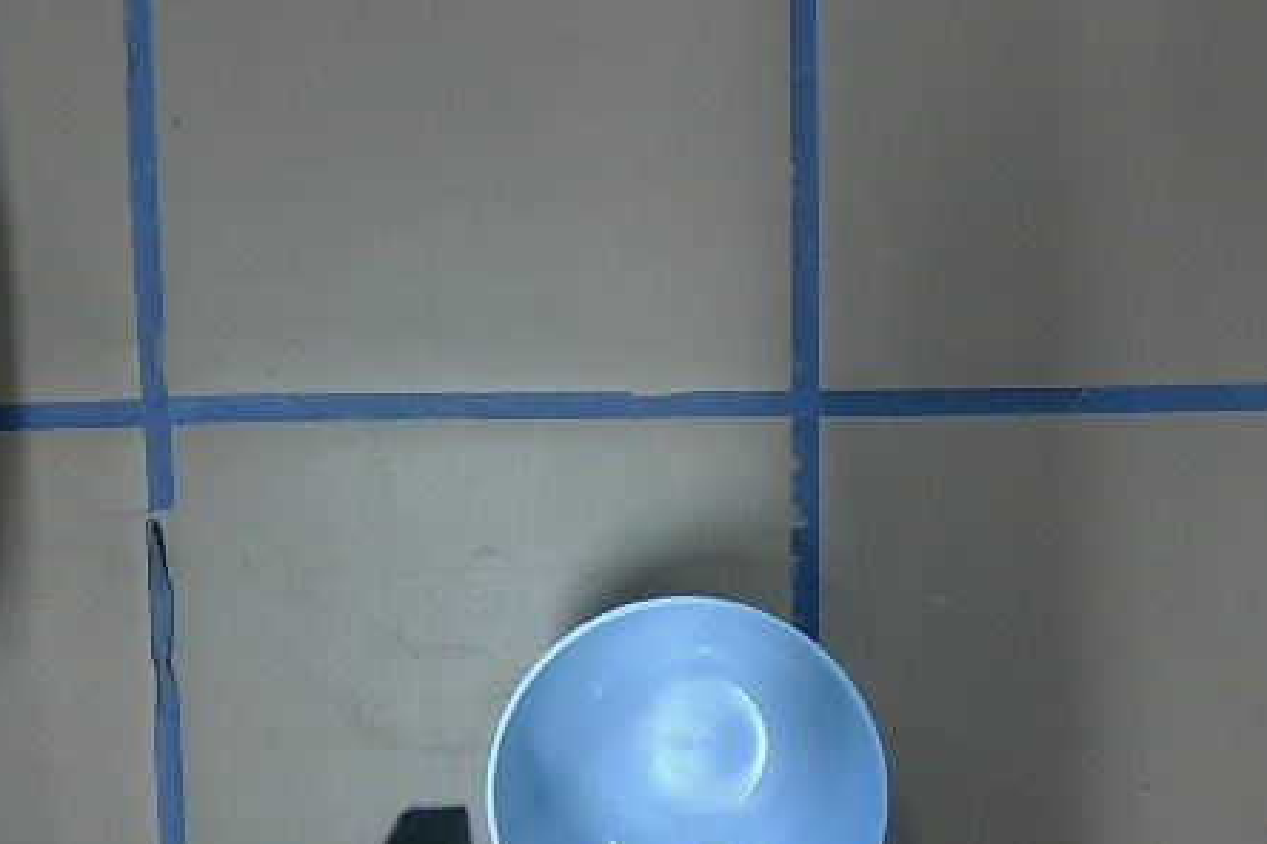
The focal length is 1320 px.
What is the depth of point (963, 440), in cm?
48.8
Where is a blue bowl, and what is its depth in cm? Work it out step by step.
Pixel: (689, 771)
Endpoints: (489, 794), (886, 794)
Size in pixels = 886 - 489 = 397 px
True size ≈ 13.5 cm
Depth = focal length · true size / size in pixels = 1320 · 13.5 / 397 = 44.9 cm
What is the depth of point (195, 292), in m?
0.49
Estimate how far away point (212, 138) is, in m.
0.48
